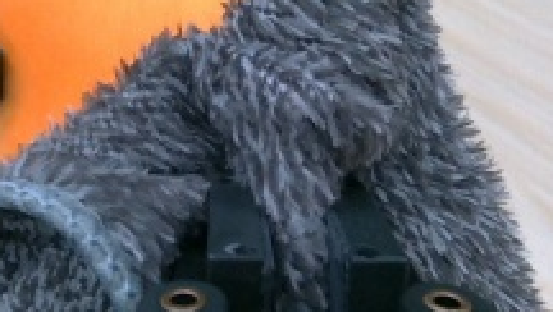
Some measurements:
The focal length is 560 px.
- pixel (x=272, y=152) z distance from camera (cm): 8.8
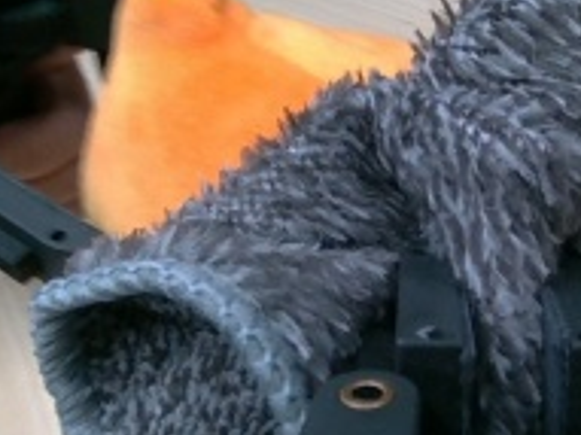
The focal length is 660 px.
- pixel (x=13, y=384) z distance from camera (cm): 27.1
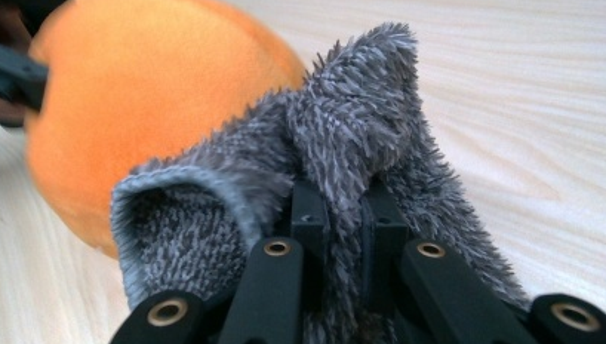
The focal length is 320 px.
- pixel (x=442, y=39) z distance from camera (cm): 24.9
